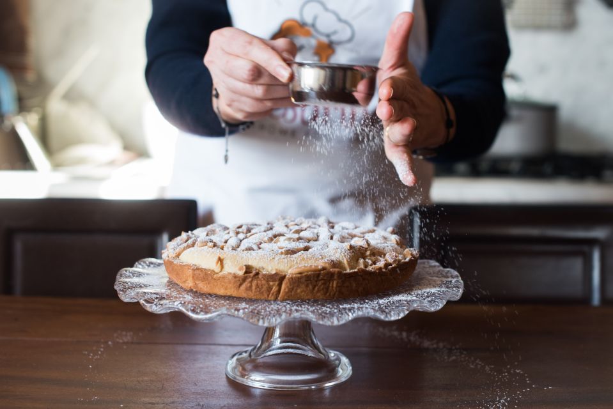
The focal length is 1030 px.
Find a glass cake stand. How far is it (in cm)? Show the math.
Location: (289, 322)
Opposite edges: (120, 296), (455, 299)
Span in the image = √((455 − 120)² + (299 − 296)²) = 335 px
True span ≈ 31.8 cm
Distance = focal length × true span / span in the image = 1030 × 31.8 / 335 = 97.8 cm
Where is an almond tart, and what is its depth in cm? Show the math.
Location: (289, 259)
Opposite edges: (162, 257), (415, 259)
Span in the image = √((415 − 162)² + (259 − 257)²) = 253 px
True span ≈ 24.2 cm
Distance = focal length × true span / span in the image = 1030 × 24.2 / 253 = 98.5 cm
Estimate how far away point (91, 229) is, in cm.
144.1
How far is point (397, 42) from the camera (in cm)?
111.7
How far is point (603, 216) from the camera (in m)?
1.44
